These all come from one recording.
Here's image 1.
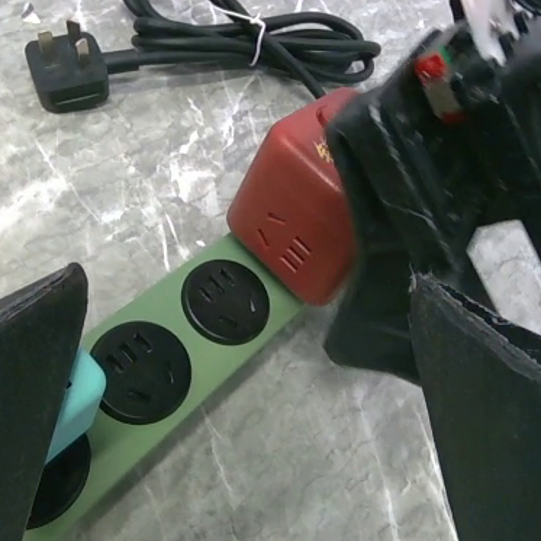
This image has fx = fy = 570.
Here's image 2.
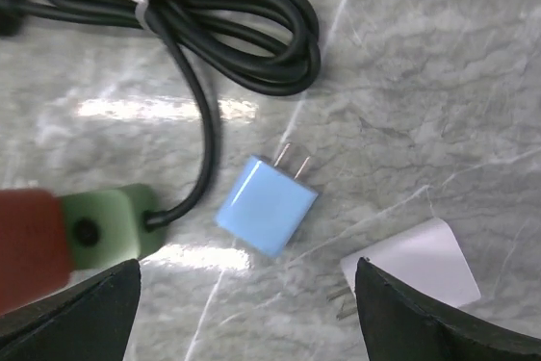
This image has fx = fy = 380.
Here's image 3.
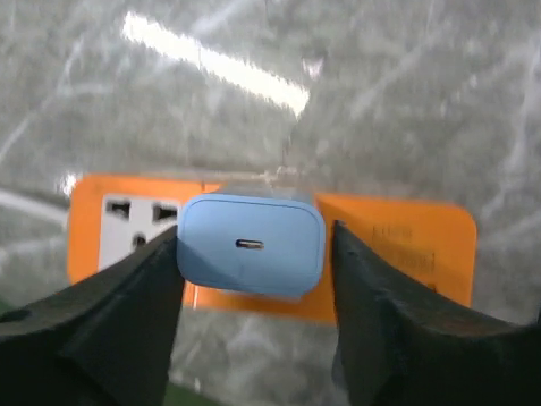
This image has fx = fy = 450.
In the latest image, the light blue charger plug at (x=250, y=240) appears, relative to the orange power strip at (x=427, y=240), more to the left.
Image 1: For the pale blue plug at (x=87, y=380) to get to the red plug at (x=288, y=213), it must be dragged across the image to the right.
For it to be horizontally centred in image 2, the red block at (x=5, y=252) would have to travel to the right.
